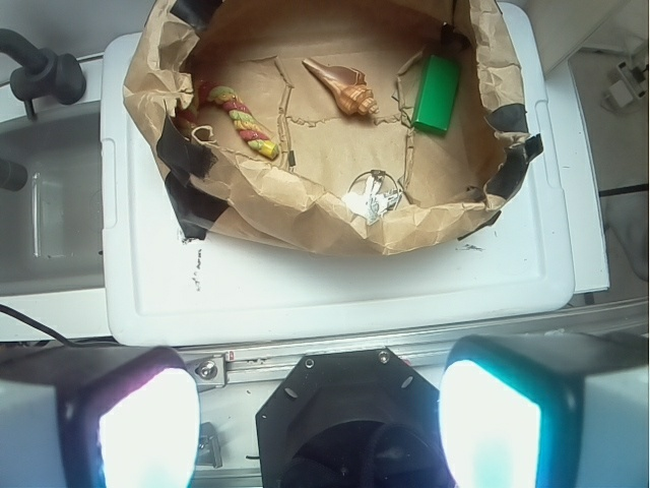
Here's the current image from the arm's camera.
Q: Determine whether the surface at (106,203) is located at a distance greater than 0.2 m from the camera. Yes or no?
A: Yes
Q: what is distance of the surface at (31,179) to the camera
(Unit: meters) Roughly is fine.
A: About 0.35 m
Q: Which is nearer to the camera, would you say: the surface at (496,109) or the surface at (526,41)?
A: The surface at (496,109)
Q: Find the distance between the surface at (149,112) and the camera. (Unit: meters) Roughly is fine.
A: About 0.19 m
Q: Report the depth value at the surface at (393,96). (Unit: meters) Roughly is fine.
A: About 0.31 m
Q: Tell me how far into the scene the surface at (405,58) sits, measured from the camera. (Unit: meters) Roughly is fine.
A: About 0.31 m
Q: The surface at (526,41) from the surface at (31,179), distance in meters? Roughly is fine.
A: About 0.54 m
